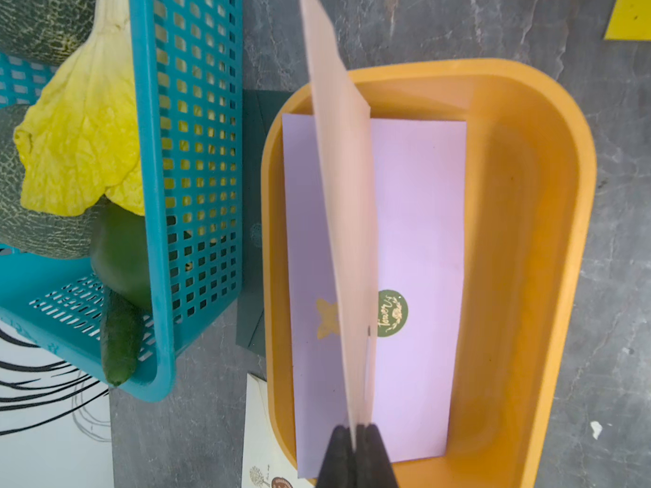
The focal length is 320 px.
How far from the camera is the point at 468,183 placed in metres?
0.195

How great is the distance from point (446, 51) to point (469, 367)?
196 millimetres

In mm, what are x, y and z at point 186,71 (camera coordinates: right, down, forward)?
(-81, -95, 200)

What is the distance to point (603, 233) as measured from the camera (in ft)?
0.547

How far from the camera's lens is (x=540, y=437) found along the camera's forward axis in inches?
5.77

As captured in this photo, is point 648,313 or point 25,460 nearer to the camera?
point 648,313

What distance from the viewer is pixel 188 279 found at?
0.756ft

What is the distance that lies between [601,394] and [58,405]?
23.04 inches

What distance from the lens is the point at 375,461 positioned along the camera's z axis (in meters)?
0.072

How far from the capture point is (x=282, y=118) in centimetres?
16.3

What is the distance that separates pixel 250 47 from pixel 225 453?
15.22 inches

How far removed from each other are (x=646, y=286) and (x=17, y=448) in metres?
0.639

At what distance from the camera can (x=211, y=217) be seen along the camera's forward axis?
240mm

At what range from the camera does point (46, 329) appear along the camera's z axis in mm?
273

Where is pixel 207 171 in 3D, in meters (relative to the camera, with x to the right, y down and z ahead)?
(-0.080, -0.046, 0.229)

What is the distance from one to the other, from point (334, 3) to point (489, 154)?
14.2 centimetres

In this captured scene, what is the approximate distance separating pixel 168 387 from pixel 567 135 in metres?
0.256

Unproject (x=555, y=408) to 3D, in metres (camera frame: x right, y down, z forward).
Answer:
(0.153, 0.102, 0.191)

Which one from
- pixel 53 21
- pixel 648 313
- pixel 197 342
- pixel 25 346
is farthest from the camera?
pixel 25 346

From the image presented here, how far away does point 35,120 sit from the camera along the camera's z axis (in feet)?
0.694

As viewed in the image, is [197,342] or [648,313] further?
[197,342]

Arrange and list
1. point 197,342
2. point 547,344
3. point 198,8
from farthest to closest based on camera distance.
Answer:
point 197,342 > point 198,8 > point 547,344

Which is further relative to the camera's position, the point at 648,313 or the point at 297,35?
the point at 297,35
